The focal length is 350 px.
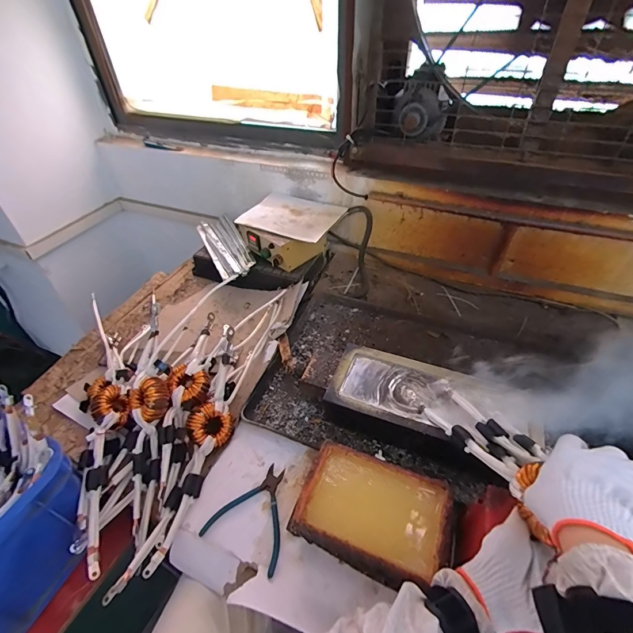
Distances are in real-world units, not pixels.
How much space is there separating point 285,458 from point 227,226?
0.76 metres

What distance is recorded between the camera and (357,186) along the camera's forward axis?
3.130 feet

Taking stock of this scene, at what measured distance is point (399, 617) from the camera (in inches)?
12.01

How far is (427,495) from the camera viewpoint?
0.49m

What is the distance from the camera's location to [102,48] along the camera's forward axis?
1099mm

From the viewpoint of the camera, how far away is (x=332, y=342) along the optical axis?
803 mm

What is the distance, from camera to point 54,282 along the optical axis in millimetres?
1319

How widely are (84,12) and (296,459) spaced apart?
4.608 ft

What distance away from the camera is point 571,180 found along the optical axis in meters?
0.75

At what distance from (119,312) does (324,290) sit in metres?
0.54

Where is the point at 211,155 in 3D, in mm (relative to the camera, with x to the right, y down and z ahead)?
(-323, -497, 1073)

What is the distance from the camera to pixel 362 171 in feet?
3.08

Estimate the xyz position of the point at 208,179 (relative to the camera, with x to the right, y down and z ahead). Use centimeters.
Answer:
(-35.4, -44.8, 113.7)

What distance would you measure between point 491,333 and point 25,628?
98.2 cm

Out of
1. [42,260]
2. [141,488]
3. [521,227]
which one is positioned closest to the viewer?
[141,488]

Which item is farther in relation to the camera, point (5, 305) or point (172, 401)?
point (5, 305)

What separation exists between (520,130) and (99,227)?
132.5 centimetres

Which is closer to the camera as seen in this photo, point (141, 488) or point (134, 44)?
point (141, 488)

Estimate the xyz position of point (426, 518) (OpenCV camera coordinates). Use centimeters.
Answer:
(14.9, 27.5, 47.4)

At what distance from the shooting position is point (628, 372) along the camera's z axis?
1.747ft

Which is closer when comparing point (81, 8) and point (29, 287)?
point (81, 8)

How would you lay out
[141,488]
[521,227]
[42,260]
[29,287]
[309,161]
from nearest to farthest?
[141,488] < [521,227] < [309,161] < [42,260] < [29,287]

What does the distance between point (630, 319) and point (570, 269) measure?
18.6cm
